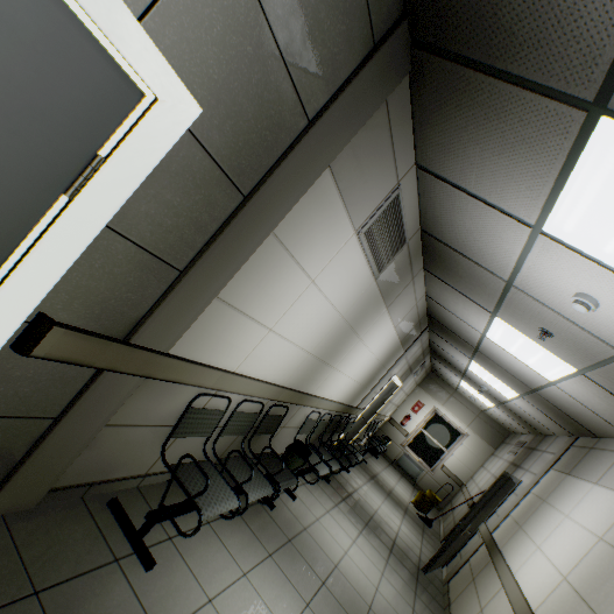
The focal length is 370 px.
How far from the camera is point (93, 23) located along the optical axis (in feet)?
3.54

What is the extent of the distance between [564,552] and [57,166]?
5176 millimetres

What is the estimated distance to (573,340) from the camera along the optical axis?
3379mm

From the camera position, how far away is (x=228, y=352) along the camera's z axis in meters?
2.65

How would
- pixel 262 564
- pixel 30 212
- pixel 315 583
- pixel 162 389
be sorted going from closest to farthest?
pixel 30 212 < pixel 162 389 < pixel 262 564 < pixel 315 583

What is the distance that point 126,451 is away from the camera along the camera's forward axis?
247cm

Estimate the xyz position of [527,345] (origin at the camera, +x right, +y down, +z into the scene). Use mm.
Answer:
(2539, 452, 4304)

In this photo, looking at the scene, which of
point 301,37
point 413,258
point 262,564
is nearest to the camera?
point 301,37

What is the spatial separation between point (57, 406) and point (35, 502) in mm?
754

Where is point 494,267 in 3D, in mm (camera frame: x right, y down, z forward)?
(1659, -343, 3336)

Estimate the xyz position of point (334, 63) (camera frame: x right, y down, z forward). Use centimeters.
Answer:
(13, -112, 179)

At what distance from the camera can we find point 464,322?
5346 millimetres

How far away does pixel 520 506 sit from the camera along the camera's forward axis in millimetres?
5824

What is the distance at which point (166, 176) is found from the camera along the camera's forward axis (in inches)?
59.4

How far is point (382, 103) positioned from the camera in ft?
7.06

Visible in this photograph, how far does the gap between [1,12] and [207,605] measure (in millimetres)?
3046

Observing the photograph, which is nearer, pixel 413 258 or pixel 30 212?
pixel 30 212

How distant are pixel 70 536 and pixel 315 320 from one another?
2.28 meters

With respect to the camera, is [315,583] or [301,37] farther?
[315,583]

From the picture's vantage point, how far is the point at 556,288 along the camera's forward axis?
2.89 m

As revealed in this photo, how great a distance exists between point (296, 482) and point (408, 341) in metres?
3.85

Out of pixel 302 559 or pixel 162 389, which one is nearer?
pixel 162 389

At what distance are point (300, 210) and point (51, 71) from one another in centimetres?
137
